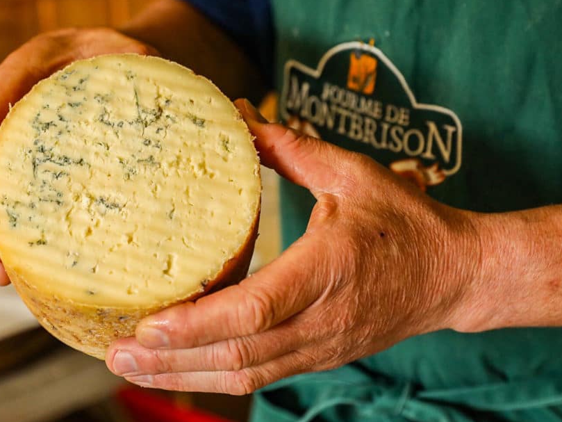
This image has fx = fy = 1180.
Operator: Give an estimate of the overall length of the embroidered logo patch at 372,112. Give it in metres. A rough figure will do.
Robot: Estimated 0.11 metres.
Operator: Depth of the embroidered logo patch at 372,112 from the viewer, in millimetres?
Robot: I'd estimate 660 millimetres.
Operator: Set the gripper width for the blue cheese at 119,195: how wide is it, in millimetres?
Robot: About 134 millimetres, judging by the image.
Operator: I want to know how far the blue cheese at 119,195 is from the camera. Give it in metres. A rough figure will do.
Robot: Around 0.56 metres.
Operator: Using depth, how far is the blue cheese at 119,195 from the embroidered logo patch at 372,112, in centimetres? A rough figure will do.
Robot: Best guess: 18 centimetres.
